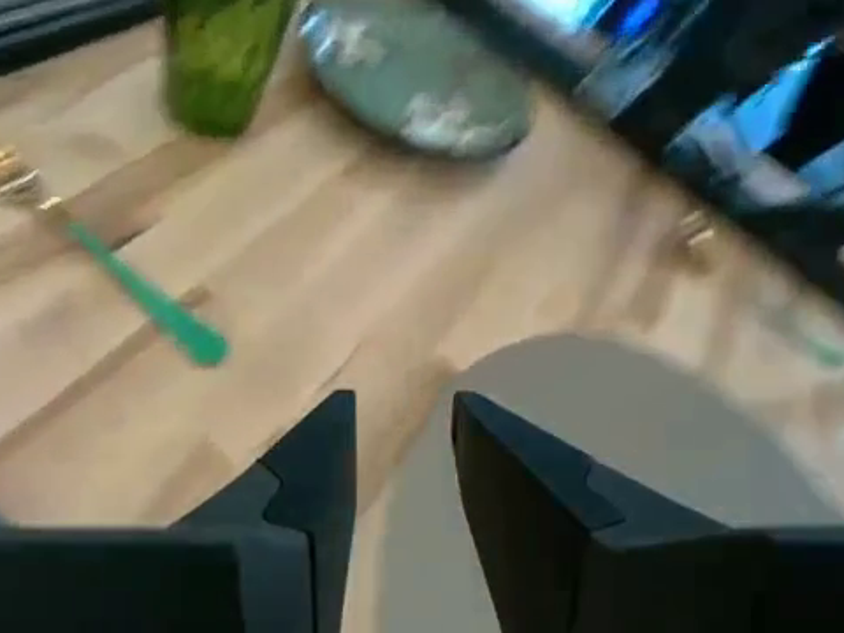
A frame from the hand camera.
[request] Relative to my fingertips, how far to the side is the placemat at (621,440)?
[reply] Around 16.4 cm right.
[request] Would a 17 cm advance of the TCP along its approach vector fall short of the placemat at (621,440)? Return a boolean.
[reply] True
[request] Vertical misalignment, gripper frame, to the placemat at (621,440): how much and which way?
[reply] About 15.0 cm down.
